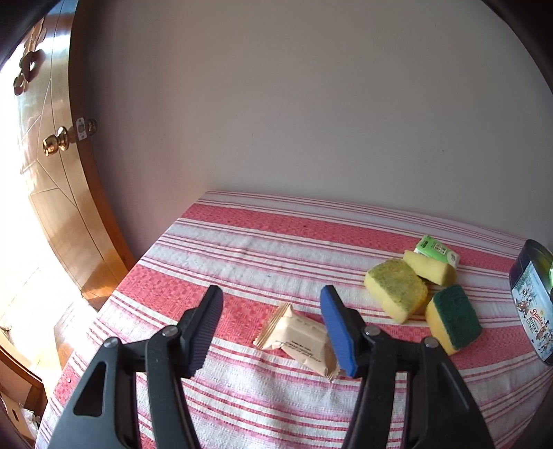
Is the beige wrapped packet further back in the scene than the spot at <296, 295>? (Y/N)
Answer:
N
Range to the spot at <271, 168>?
Answer:
approx. 37.0 cm
Point to the striped table, then give the depth in centimetres.
Answer:
<242, 241>, 28.2 cm
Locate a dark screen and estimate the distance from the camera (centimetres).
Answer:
not in frame
